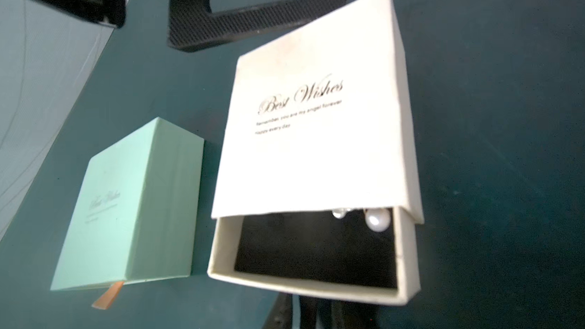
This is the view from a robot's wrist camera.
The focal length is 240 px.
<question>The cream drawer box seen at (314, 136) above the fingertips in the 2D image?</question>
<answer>yes</answer>
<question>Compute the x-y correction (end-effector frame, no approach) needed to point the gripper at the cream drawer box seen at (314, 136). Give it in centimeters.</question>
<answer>right 0.3 centimeters, up 5.8 centimeters</answer>
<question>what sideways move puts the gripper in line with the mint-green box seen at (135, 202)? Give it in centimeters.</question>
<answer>left 10.0 centimeters</answer>
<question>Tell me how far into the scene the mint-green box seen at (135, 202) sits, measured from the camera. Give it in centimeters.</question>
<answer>13.9 centimeters</answer>
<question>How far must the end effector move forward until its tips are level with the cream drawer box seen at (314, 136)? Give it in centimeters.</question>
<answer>2.3 centimeters</answer>
